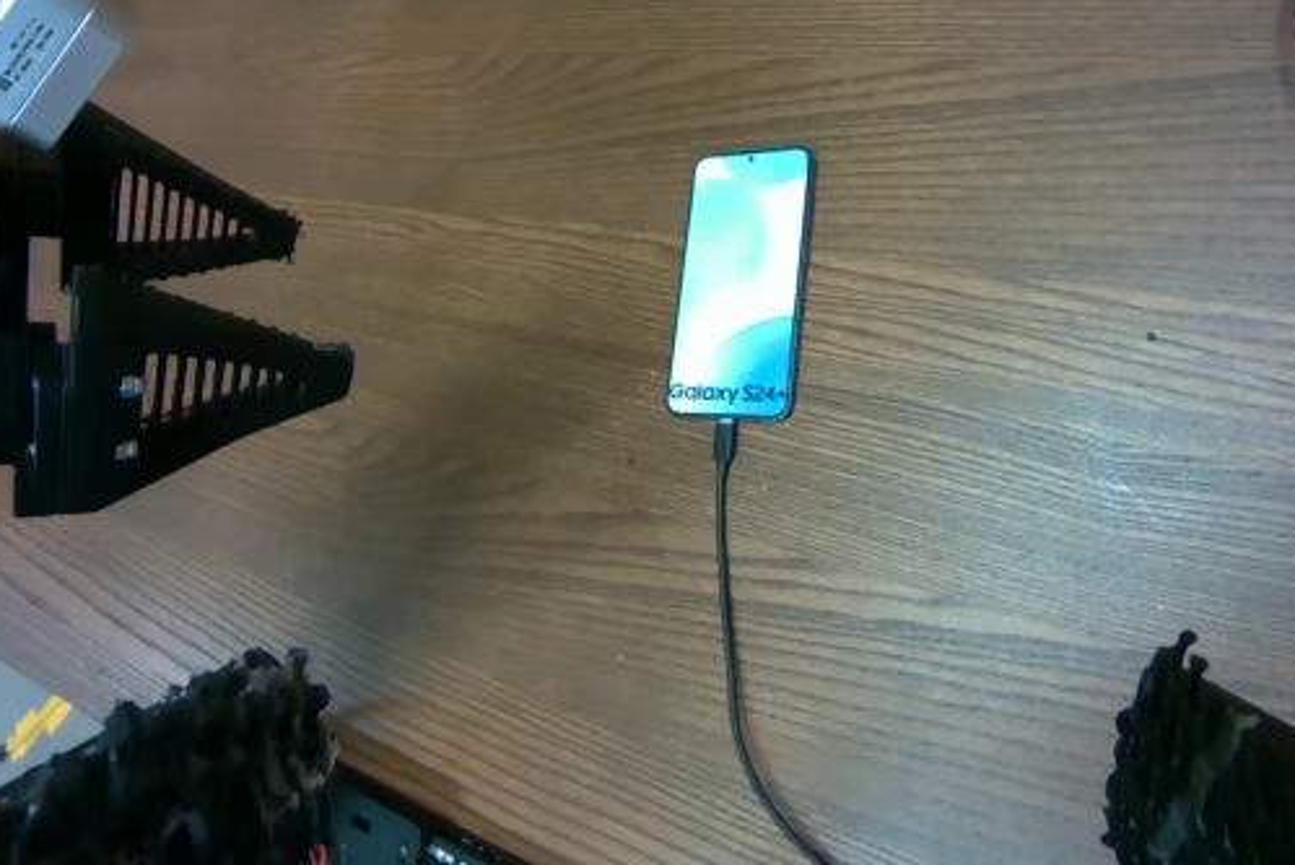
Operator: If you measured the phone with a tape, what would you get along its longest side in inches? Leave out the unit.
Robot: 6.2
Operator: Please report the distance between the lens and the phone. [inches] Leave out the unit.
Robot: 19.3
